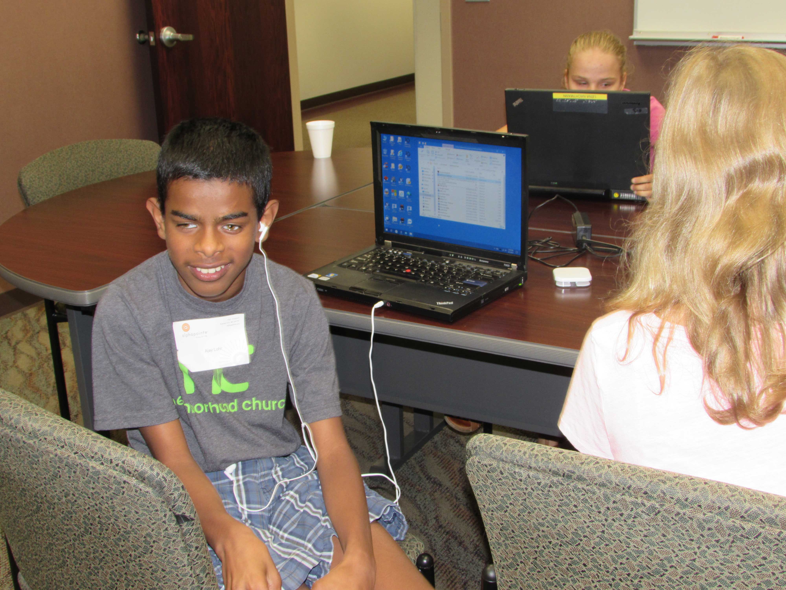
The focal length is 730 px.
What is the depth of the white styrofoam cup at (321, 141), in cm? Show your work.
Edge pixels: (320, 120), (320, 158)
Actual span ~ 13.0 cm
Span in pixels = 158 - 120 = 38 px
Distance from the camera = focal length * actual span / span in pixels = 730 * 13.0 / 38 = 249.7 cm
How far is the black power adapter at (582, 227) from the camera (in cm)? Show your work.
Edge pixels: (578, 211), (584, 247)
Actual span ~ 8.1 cm
Span in pixels = sqrt((584 - 578)**2 + (247 - 211)**2) = 36 px
Distance from the camera = focal length * actual span / span in pixels = 730 * 8.1 / 36 = 164.2 cm
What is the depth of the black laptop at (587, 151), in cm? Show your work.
Edge pixels: (508, 129), (649, 129)
Actual span ~ 34.7 cm
Span in pixels = 649 - 508 = 141 px
Distance from the camera = focal length * actual span / span in pixels = 730 * 34.7 / 141 = 179.7 cm
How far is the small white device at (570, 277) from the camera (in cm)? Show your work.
Edge pixels: (553, 277), (591, 276)
Actual span ~ 7.1 cm
Span in pixels = sqrt((591 - 553)**2 + (277 - 276)**2) = 38 px
Distance from the camera = focal length * actual span / span in pixels = 730 * 7.1 / 38 = 136.4 cm
